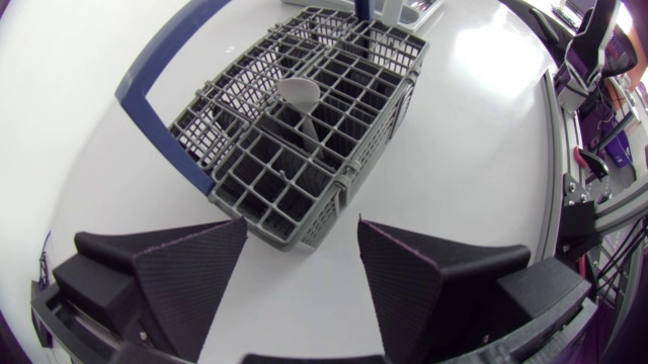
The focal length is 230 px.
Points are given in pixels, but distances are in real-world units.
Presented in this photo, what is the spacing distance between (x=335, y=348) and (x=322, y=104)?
0.235m

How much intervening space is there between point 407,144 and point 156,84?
50.7cm

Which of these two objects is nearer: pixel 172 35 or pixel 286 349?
pixel 172 35

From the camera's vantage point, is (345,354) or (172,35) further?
(345,354)

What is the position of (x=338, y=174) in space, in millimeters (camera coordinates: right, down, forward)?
(14, 6, 133)

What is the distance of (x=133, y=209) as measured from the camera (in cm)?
27.7

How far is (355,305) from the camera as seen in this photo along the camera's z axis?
200mm

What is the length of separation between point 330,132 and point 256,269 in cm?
17.3

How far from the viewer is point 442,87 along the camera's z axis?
29.9cm

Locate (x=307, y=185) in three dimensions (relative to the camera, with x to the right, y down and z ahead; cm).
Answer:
(-0.5, 1.3, 14.5)

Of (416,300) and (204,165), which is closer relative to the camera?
(416,300)

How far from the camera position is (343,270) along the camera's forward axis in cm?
21.8

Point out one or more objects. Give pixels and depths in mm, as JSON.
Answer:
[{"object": "basket", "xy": [253, 192], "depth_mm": 133}, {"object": "spoon", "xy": [302, 95], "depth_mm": 149}]

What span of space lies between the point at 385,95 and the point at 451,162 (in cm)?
15.1

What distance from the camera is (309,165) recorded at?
0.457 ft

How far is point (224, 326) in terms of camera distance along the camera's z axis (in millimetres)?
201

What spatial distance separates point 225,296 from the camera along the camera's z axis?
21.6 cm

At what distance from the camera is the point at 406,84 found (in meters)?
0.162
